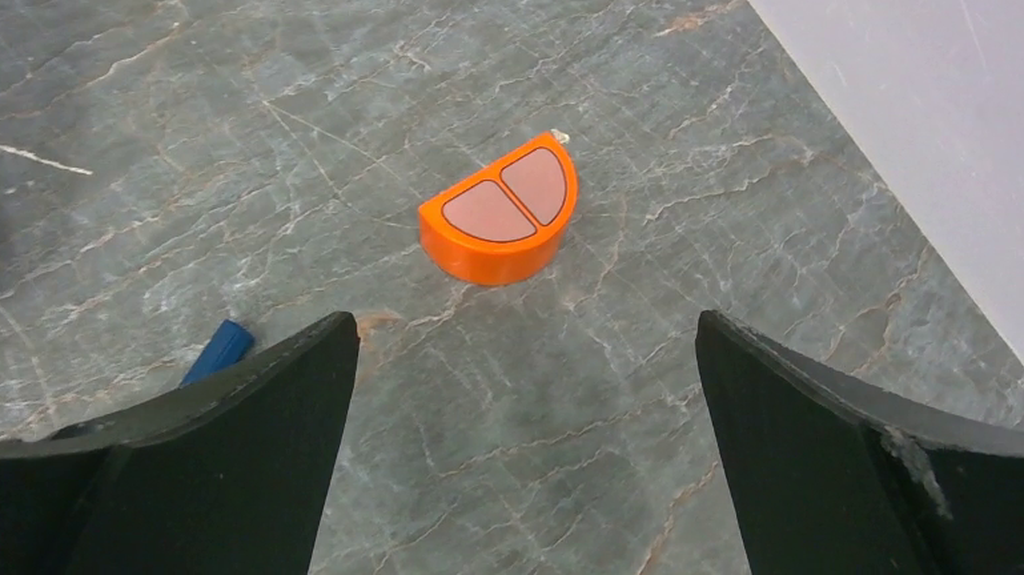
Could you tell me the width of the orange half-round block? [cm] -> ~6.4 cm
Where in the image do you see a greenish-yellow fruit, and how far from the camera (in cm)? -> not found
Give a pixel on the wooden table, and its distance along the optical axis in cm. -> not in the image
